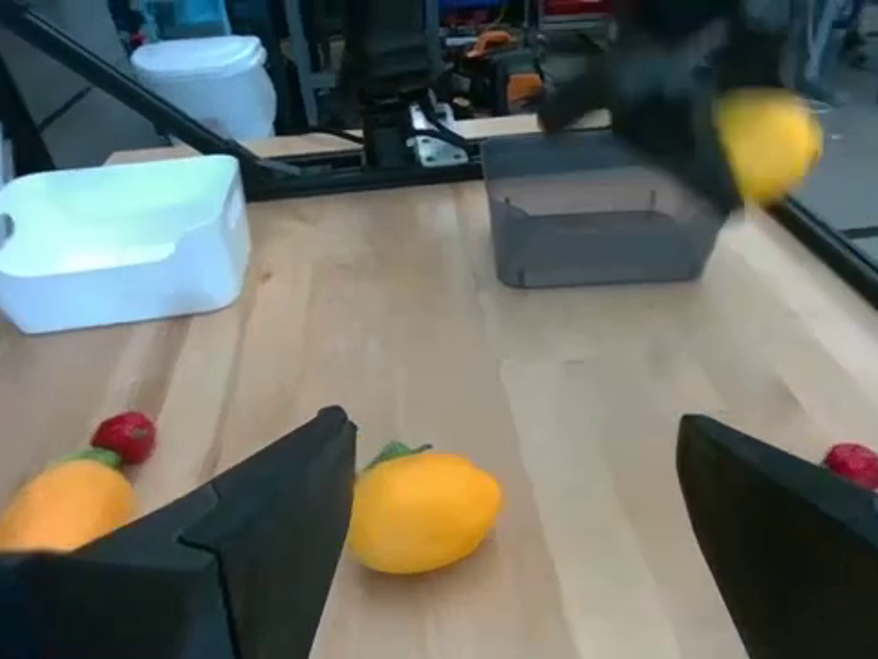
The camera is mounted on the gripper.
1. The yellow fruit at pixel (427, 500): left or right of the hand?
Left, I think.
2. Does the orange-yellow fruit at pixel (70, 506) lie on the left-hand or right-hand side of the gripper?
Left.
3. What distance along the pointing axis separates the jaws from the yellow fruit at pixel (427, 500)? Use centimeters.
Approximately 13.9 centimeters.
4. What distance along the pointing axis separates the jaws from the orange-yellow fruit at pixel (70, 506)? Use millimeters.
About 143 millimeters, forward only.
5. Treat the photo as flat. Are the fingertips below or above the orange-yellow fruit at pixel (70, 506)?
In the photo, the fingertips are above the orange-yellow fruit at pixel (70, 506).
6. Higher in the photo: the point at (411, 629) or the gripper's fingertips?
In the photo, the gripper's fingertips appear higher than the point at (411, 629).
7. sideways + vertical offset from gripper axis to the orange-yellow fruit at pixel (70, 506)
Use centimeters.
The gripper should go 20.7 centimeters left and 12.4 centimeters down.
